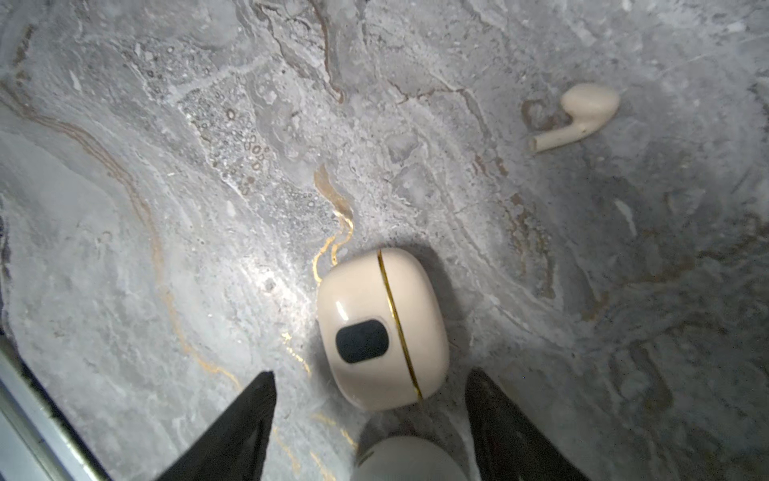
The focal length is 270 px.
The side offset from the fingertips to the white rounded case seen at (407, 458) works out to 12 millimetres to the right.
Along the camera's viewing axis, the white rounded case seen at (407, 458) is 97 millimetres out.
The left/right gap between the gripper fingers and the cream earbud seen at (582, 116) measures 80 millimetres to the right.
Pointing the TCP at the cream earbud seen at (582, 116) means moving it in the image up.
Along the tool axis, the cream earbud seen at (582, 116) sits beyond the tool tip by 50 millimetres.
Looking through the wrist camera, the vertical separation between the gripper's forward line and the white rounded case seen at (407, 458) is 23 millimetres down.
